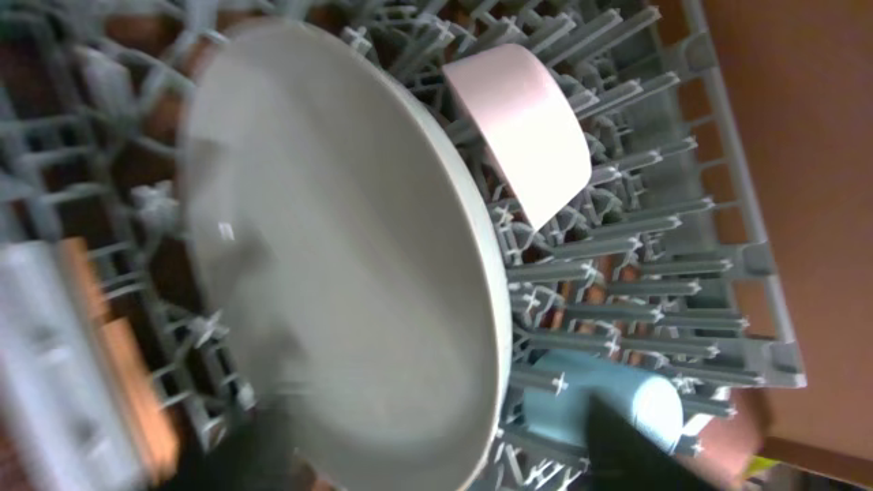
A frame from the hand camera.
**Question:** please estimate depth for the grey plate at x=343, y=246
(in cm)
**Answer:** Depth: 18.3 cm.

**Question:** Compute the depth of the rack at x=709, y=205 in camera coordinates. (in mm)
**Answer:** It's roughly 361 mm from the lens.

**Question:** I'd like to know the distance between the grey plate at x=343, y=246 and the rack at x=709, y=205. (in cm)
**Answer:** Roughly 32.1 cm in a straight line.

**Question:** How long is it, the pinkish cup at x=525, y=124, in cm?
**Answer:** 9.9 cm.

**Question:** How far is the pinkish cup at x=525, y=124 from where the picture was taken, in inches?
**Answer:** The camera is 9.1 in from the pinkish cup at x=525, y=124.

